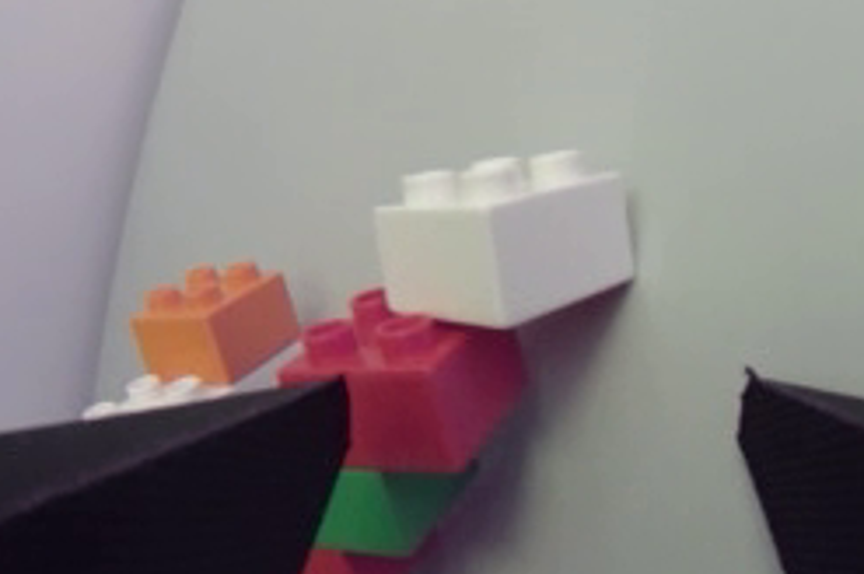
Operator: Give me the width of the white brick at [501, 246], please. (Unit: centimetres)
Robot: I'd estimate 2.7cm.
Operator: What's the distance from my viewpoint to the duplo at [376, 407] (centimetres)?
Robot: Maybe 12.5cm.
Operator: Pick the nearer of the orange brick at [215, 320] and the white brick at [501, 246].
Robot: The white brick, by the look of it.
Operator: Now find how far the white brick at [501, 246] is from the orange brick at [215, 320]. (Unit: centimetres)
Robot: 9.5cm
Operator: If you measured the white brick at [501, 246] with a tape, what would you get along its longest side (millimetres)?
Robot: 43mm.
